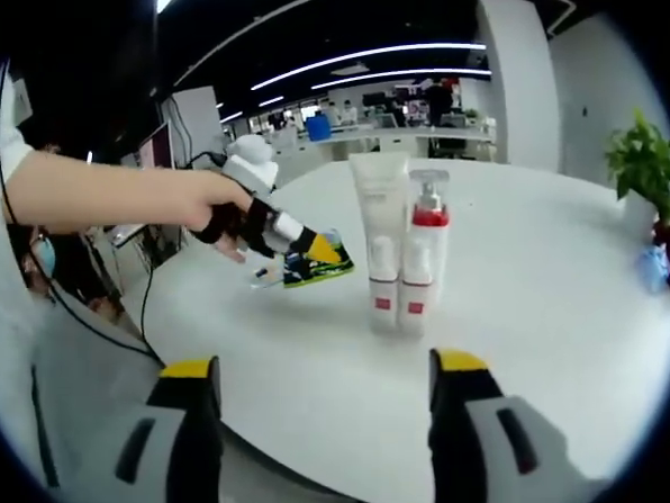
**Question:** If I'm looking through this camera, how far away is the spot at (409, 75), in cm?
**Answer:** Estimated at 415.2 centimetres.

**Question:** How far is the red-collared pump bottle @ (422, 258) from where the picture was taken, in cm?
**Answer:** Roughly 19.2 centimetres from the viewpoint.

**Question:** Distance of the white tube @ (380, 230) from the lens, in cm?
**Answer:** It's 24.7 centimetres away.

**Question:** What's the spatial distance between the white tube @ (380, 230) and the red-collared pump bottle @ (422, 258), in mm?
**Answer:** Around 67 millimetres, point to point.

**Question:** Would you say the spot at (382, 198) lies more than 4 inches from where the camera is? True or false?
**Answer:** true

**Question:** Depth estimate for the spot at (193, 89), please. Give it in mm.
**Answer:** That's 3257 millimetres.

